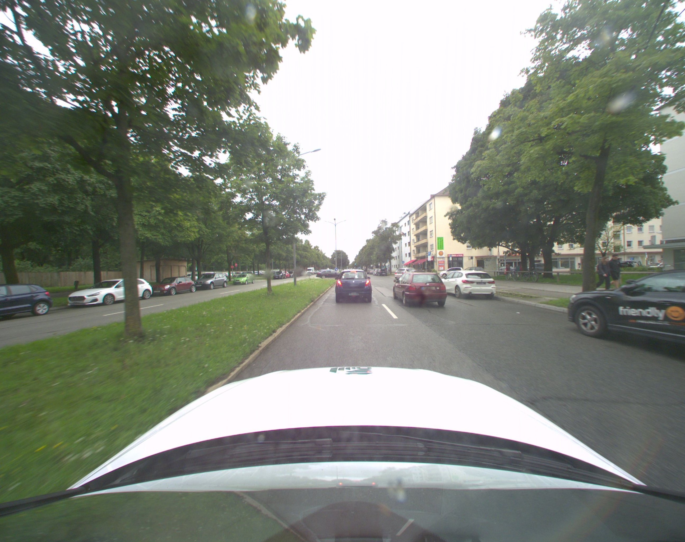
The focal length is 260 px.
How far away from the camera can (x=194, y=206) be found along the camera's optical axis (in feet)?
18.9

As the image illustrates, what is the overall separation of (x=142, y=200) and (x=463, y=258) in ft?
166

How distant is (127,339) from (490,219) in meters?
21.3

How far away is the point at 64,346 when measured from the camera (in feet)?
15.0

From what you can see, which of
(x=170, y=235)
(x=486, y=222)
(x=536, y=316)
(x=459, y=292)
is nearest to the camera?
(x=536, y=316)

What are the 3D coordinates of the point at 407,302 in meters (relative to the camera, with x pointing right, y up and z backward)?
(2.31, -1.23, -9.83)

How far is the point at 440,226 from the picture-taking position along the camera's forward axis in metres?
48.6

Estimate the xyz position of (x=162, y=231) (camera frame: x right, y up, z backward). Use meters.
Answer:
(-14.73, 3.00, -20.48)

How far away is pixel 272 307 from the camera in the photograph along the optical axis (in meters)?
8.85

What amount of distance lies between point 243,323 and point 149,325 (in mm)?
1829

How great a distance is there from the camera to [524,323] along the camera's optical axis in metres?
7.11

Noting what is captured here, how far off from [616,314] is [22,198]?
21.0 metres

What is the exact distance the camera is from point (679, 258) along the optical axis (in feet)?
73.2

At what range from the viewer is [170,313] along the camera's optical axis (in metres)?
8.54

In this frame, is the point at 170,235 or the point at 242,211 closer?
the point at 242,211

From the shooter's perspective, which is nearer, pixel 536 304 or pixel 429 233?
pixel 536 304

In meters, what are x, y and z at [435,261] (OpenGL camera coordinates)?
(17.04, 1.53, -49.65)

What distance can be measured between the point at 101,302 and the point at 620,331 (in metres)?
21.2

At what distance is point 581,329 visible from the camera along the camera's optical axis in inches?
234

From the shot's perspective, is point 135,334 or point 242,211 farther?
point 242,211

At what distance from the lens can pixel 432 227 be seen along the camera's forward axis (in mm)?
50629

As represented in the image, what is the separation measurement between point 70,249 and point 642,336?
39205 mm

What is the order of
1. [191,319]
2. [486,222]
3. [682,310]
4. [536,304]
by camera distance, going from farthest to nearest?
[486,222] → [536,304] → [191,319] → [682,310]
